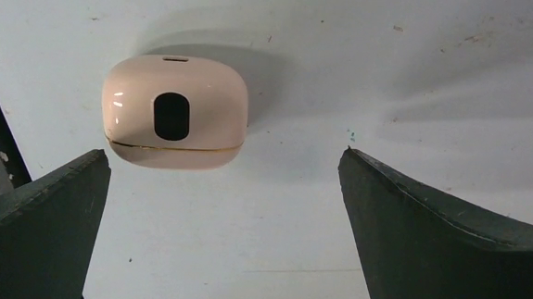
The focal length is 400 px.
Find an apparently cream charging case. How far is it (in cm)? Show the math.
Pixel: (173, 97)
Edges: (103, 108), (246, 117)
Size in pixels = sqrt((246 - 103)**2 + (117 - 108)**2) = 143 px
Physical size ~ 5.1 cm
Depth = focal length * physical size / size in pixels = 400 * 5.1 / 143 = 14.3 cm
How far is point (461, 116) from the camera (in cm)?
16.3
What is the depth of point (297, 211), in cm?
19.2
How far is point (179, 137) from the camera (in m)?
0.14
